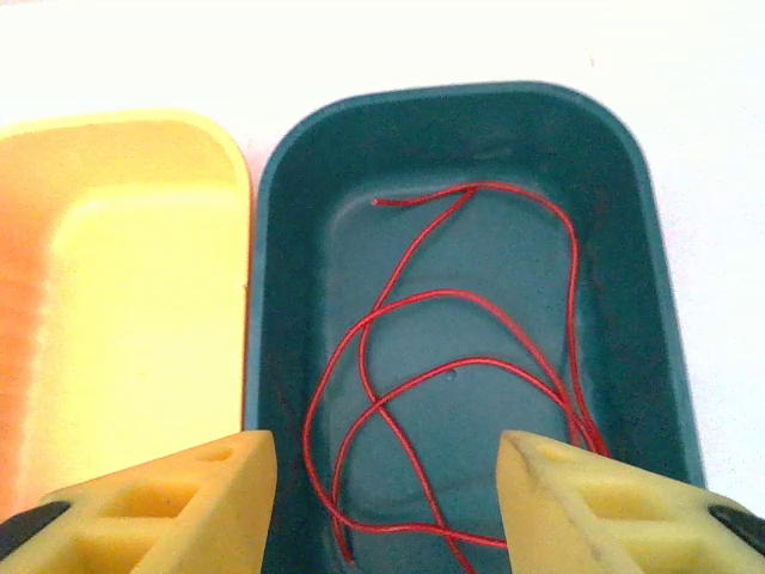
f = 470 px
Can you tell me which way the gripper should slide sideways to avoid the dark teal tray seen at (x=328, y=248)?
right
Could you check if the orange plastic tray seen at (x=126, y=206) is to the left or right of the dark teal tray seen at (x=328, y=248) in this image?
left
